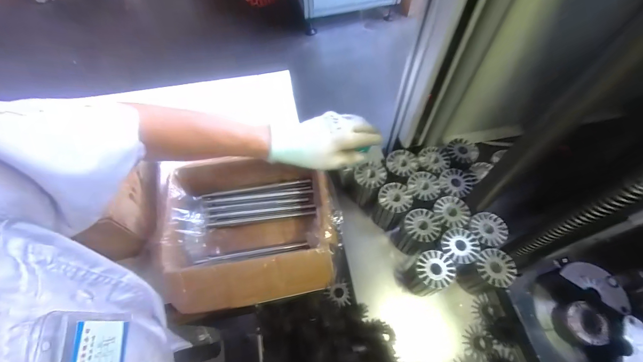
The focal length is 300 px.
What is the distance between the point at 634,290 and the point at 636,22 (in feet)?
1.291

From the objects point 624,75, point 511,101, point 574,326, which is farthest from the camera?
point 511,101

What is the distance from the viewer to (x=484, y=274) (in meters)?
0.416

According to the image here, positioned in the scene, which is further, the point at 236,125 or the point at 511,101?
the point at 511,101

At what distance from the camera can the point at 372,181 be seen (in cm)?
49.5

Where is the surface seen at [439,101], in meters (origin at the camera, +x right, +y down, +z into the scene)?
(0.171, -0.116, 0.429)

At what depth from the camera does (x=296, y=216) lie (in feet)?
2.142

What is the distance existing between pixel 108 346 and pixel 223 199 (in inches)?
16.59

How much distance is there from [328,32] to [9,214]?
87.94 inches

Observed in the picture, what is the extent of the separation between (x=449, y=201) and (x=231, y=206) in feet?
1.460

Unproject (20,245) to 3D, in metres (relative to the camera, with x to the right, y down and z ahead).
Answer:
(-0.248, 0.053, 0.255)

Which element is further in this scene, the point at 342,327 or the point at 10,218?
the point at 342,327

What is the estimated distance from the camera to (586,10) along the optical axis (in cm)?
39.3

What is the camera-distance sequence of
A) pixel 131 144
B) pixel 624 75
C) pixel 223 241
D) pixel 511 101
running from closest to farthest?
1. pixel 624 75
2. pixel 131 144
3. pixel 511 101
4. pixel 223 241

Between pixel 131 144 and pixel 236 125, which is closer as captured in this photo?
pixel 131 144

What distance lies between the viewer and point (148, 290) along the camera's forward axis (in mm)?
387

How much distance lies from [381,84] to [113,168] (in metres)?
1.905

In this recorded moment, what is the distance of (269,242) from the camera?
638mm

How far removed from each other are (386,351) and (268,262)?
0.220m

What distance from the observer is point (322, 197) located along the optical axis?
1.760ft

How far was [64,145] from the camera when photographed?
0.272 meters

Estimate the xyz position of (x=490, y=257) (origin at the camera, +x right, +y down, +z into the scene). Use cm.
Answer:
(24.5, 11.1, 42.9)

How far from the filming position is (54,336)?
222 millimetres
